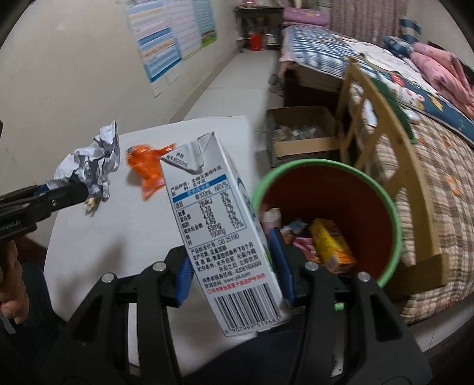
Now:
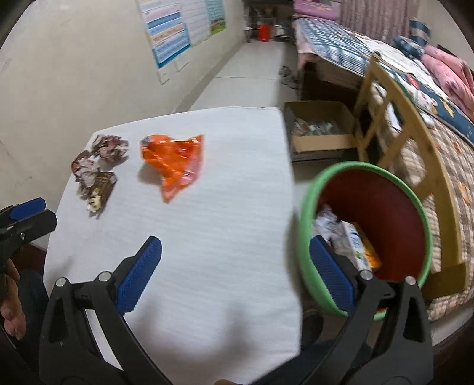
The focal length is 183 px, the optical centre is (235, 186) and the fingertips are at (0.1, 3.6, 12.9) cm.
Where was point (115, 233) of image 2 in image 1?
[105, 227]
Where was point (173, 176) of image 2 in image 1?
[151, 178]
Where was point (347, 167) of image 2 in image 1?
[302, 163]
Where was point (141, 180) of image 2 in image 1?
[127, 183]
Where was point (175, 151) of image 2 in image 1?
[153, 158]
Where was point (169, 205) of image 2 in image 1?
[148, 202]
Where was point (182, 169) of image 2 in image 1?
[158, 173]
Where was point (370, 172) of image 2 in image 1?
[328, 167]
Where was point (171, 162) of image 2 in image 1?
[150, 167]
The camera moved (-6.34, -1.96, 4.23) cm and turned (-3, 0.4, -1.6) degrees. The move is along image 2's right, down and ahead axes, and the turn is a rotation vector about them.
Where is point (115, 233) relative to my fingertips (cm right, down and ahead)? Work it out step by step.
Match in image 1: (105, 227)
Lens distortion: large, but it mostly cancels out here
Without the rotation = (105, 227) rotated by (3, -0.4, 1.6) degrees = (103, 214)
Parallax in y = 214 - 233 = -19 px
Pixels from centre = 214 - 186 = 28 px
Depth = (focal length * move down - pixels from centre * move ahead) / parallax = (183 * (-1.96) - 28 * 4.23) / (-19) = (-358.68 - 118.44) / (-19) = -477.12 / (-19) = 25.1 cm
Right of the camera ~ -20.3 cm
Down from the camera ~ 8.0 cm
From the fingertips = (right, down, depth) - fingertips = (-20.3, 8.0, 25.1) - (0.1, 3.6, 12.9) = (-20.4, 4.4, 12.2) cm
Would closing now pinch that exact spot? no
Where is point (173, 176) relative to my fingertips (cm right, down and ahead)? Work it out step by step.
Match in image 1: (151, 178)
Lens distortion: too large to triangulate
Depth ~ 27.2 cm
Right of the camera ~ -9.7 cm
Down from the camera ~ -1.6 cm
From the fingertips = (right, down, depth) - fingertips = (-9.7, -1.6, 27.2) - (0.1, 3.6, 12.9) = (-9.8, -5.2, 14.3) cm
Would closing now pinch that exact spot? no
